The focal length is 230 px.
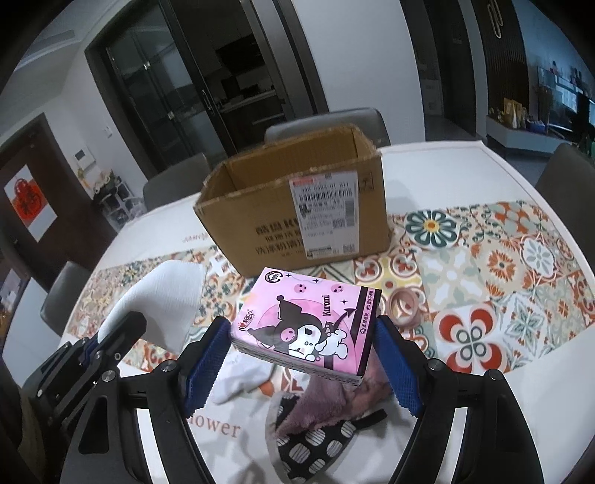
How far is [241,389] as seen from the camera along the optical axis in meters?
0.241

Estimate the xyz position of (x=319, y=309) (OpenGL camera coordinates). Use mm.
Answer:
(9, -25, -107)

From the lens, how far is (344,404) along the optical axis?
0.607ft

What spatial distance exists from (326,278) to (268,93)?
321.6cm

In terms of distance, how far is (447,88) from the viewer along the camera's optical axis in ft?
6.514

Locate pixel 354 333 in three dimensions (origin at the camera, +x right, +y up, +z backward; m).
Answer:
(0.024, -0.034, -0.097)

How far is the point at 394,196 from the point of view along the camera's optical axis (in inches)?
15.71

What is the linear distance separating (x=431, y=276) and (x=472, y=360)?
12.5cm

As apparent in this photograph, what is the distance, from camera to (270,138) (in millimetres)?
628

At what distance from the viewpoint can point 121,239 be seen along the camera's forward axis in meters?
0.731

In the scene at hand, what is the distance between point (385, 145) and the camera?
0.550 meters

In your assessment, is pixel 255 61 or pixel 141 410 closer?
pixel 141 410

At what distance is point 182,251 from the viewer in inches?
19.30

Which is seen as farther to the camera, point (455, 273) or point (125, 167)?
point (125, 167)

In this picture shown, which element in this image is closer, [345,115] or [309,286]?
[309,286]

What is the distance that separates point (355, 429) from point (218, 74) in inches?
157.79

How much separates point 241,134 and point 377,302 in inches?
142.18
